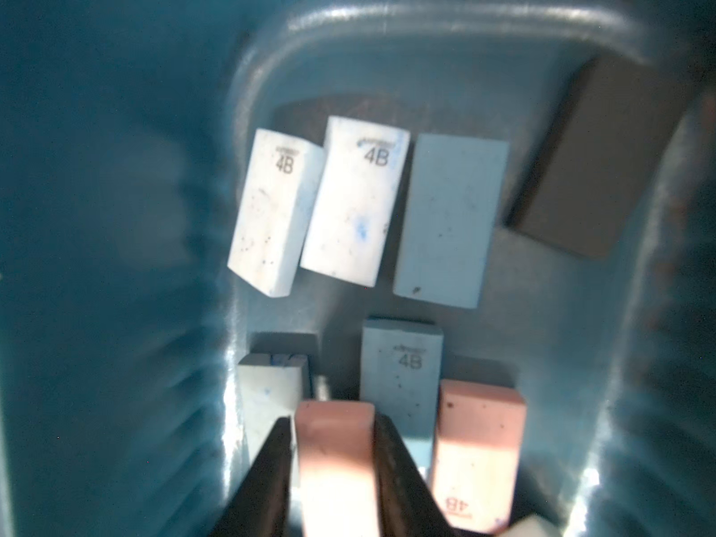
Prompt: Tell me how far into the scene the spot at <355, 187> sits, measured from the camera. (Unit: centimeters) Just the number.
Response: 8.9

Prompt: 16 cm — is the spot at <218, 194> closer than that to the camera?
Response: yes

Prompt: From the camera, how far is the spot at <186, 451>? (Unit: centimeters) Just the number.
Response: 10.7

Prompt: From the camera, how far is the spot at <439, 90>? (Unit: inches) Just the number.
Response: 3.6

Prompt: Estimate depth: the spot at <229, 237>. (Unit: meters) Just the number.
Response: 0.103

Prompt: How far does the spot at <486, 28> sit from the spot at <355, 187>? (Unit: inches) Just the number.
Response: 2.1

